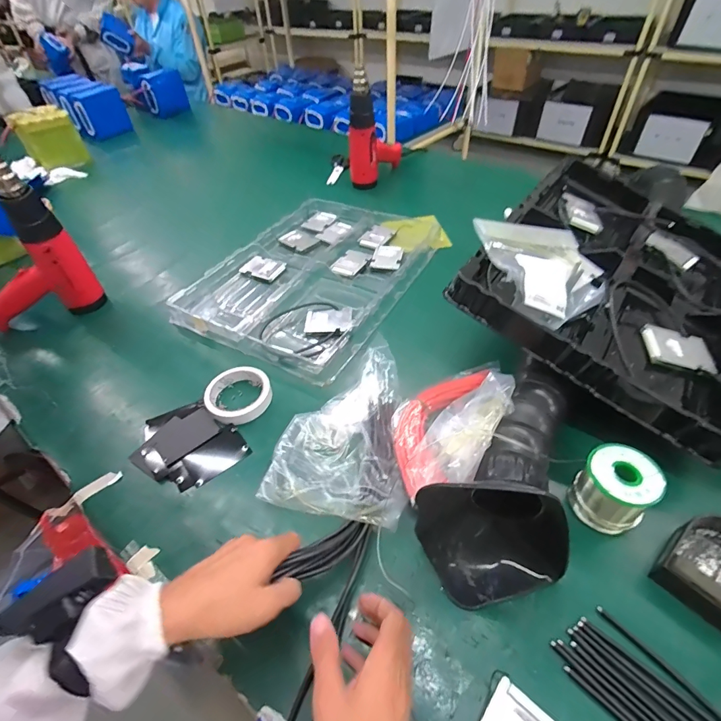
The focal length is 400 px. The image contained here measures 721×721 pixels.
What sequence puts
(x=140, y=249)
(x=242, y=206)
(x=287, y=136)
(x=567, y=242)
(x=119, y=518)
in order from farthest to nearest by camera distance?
(x=242, y=206)
(x=287, y=136)
(x=140, y=249)
(x=567, y=242)
(x=119, y=518)

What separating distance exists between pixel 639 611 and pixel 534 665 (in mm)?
117

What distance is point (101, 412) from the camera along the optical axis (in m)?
0.585

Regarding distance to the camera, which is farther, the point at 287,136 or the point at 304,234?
the point at 287,136

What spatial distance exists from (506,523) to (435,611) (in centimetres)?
11.4

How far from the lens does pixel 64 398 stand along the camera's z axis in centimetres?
61.3

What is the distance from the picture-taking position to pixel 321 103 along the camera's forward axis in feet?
5.706

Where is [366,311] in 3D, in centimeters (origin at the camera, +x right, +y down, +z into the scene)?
(0.9, -8.1, 65.5)

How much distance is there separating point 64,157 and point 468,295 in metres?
1.353

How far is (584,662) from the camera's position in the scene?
35.2 centimetres

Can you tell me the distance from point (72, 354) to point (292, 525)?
0.505 meters

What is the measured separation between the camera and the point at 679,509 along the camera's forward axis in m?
0.460

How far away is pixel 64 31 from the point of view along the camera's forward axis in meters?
1.966

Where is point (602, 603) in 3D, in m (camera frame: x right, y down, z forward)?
(0.233, 0.234, 0.381)

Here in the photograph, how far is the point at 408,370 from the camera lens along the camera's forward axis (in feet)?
1.997

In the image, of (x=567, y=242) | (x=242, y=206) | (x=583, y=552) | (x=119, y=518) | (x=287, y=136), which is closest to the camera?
(x=583, y=552)

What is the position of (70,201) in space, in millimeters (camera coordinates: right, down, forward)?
(-826, -452, 1129)

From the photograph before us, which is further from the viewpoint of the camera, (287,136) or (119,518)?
(287,136)

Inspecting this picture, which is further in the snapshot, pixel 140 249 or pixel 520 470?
pixel 140 249

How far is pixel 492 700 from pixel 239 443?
0.381 m

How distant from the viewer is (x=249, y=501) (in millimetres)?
476

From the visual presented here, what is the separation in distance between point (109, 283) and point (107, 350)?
21.2 cm

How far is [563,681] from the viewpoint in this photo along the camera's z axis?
342 mm
